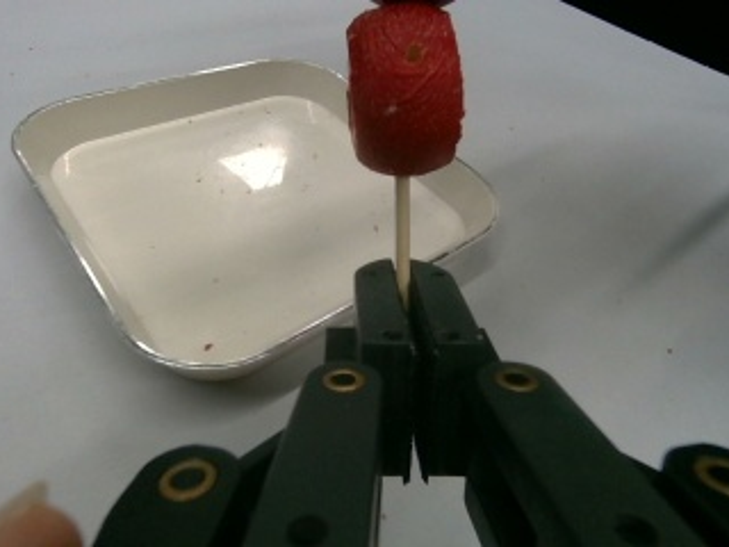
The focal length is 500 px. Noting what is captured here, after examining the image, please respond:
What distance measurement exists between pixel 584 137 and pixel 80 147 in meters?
0.262

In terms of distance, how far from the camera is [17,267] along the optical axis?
16.1 centimetres

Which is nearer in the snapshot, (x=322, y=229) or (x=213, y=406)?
(x=213, y=406)

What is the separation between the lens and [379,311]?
85 millimetres

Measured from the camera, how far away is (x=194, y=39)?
29.4 cm

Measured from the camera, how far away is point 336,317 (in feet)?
0.496

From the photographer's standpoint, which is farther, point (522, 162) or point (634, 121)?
point (634, 121)

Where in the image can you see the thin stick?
(404, 233)

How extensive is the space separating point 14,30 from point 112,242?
0.189 meters

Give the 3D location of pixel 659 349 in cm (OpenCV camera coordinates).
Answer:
(10.8, 2.8, 18.4)

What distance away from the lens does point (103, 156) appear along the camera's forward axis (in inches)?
8.03

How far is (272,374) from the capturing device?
150mm

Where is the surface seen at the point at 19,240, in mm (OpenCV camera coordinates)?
(-122, -12, 169)

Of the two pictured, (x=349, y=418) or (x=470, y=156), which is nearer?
(x=349, y=418)

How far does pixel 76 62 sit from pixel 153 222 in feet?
0.455

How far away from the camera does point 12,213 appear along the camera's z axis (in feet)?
0.581

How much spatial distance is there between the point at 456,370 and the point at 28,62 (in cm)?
28.4

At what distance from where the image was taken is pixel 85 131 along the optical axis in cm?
20.5
